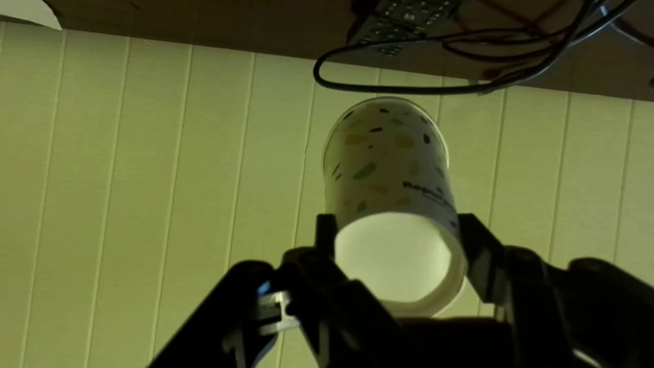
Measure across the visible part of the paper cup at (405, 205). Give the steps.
Actual size ≈ 5.1 cm
Opposite edges: (336, 218), (452, 198)
Size in pixels = √((452 − 336)² + (218 − 198)²) = 118 px
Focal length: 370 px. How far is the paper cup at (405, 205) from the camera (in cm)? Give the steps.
Depth = focal length × actual size / size in pixels = 370 × 5.1 / 118 = 16.0 cm
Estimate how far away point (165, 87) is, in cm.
48.4
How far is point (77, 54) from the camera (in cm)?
48.4
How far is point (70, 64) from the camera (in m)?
0.483
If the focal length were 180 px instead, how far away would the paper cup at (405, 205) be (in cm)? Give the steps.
Depth = focal length × actual size / size in pixels = 180 × 5.1 / 118 = 7.8 cm
